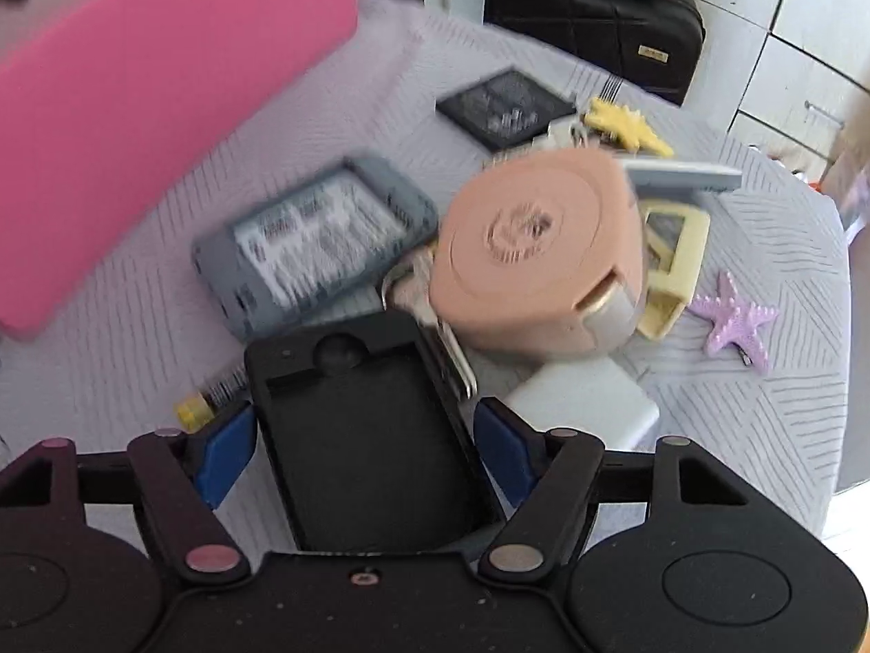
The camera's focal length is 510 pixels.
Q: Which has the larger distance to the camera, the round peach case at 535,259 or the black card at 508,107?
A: the black card
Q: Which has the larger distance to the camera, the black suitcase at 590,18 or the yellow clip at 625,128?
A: the black suitcase
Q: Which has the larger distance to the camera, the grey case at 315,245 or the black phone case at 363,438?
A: the grey case
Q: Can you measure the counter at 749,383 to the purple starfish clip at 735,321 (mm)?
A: 28 millimeters
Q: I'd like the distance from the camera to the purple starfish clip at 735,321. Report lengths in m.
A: 0.181 meters
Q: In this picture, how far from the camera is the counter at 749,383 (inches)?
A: 6.7 inches
